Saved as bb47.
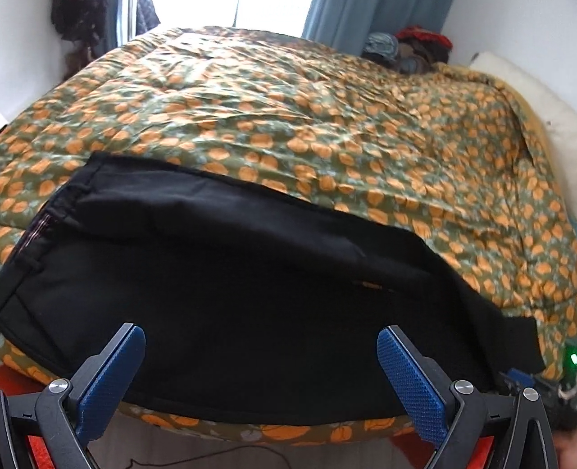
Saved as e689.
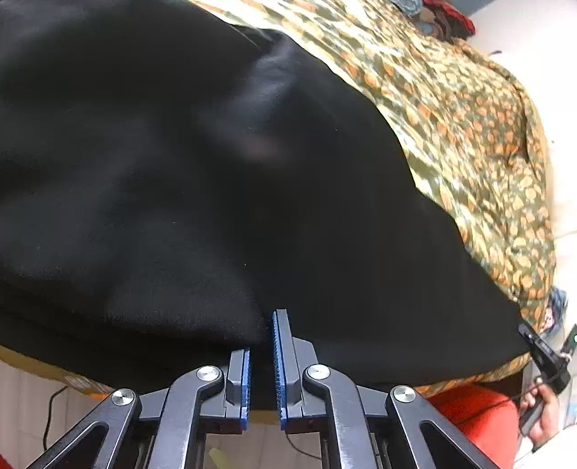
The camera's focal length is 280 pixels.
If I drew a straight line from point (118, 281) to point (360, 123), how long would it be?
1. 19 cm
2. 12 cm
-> 1
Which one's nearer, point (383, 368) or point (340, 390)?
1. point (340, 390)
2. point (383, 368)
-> 1
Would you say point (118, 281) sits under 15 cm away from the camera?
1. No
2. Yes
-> 2
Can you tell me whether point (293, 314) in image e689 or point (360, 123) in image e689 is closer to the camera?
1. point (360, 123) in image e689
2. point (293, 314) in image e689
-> 2
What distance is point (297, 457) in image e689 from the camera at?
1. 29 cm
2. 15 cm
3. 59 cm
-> 3
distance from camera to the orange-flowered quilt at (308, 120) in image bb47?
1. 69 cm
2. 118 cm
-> 1
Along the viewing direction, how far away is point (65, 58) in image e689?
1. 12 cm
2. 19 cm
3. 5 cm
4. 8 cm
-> 4
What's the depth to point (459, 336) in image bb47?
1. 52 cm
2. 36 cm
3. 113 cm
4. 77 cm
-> 2
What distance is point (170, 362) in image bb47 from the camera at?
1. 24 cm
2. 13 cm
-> 1
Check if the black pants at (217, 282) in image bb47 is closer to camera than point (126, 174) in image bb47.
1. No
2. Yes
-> 2
